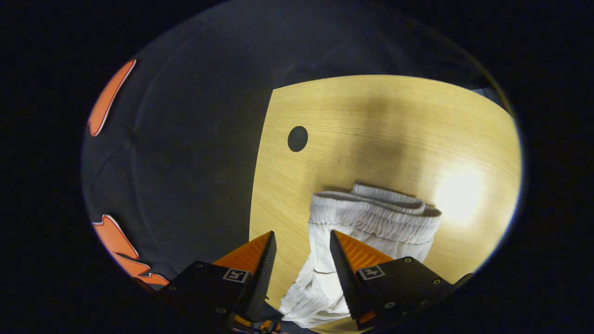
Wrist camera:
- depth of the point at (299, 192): 0.28 m
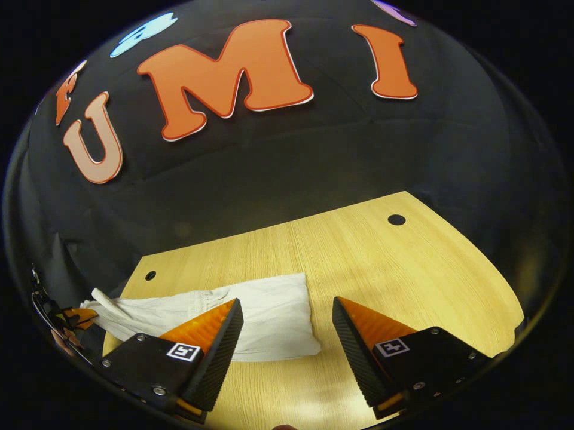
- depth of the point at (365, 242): 0.48 m
